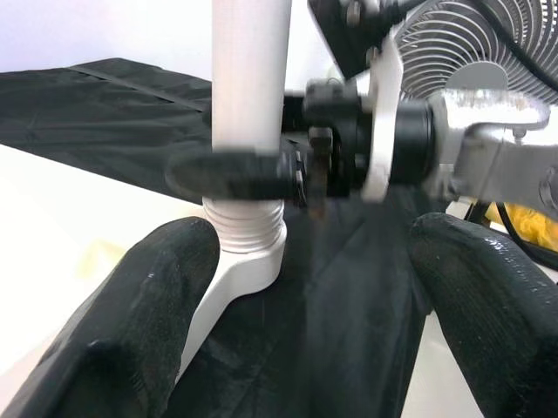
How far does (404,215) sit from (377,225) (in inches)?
1.31

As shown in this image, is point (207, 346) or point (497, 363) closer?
point (497, 363)

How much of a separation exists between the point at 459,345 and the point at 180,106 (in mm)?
555

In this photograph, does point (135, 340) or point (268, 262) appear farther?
point (268, 262)

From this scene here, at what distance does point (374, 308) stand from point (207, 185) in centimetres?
14.3

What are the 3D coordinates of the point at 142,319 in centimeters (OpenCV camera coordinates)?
(-2.4, 1.9, 6.0)

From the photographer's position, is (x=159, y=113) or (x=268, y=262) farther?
(x=159, y=113)

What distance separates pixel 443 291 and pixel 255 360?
154mm

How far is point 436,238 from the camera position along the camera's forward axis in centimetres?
8.5

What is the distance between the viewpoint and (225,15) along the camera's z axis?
17.4 cm

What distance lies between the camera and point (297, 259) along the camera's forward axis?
281 millimetres

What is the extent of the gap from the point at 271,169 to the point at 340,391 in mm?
127

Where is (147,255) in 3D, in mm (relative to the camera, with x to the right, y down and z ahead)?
(-27, 9, 71)

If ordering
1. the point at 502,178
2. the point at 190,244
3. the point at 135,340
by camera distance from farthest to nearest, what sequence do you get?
the point at 502,178
the point at 190,244
the point at 135,340

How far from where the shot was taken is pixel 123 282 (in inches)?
2.55

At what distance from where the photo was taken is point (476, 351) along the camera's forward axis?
71mm

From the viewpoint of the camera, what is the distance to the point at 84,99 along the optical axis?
21.33 inches

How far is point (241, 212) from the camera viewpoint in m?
0.213

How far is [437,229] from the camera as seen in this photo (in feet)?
0.281

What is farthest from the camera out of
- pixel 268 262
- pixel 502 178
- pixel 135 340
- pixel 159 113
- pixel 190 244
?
pixel 159 113

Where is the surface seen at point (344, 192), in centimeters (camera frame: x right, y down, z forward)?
(3.2, -0.9, 18.4)

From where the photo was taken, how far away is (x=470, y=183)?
0.179 meters

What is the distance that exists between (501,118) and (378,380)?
152mm
